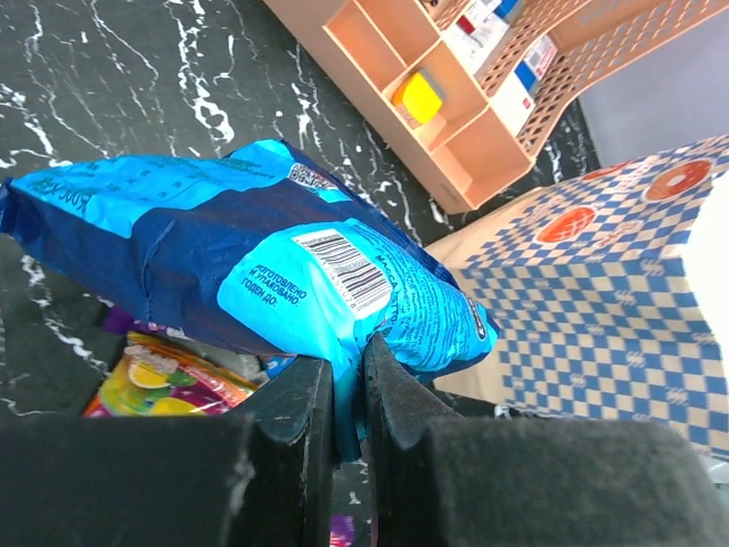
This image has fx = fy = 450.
How far does the camera sit from the blue packet at x=261, y=256 (centimetres)?

Approximately 12.8 cm

Which is the closer of the two, the spot at pixel x=81, y=292 or the spot at pixel x=90, y=210?

The spot at pixel x=90, y=210

The spot at pixel x=46, y=375 nearer to the lens than the spot at pixel x=168, y=280?

No

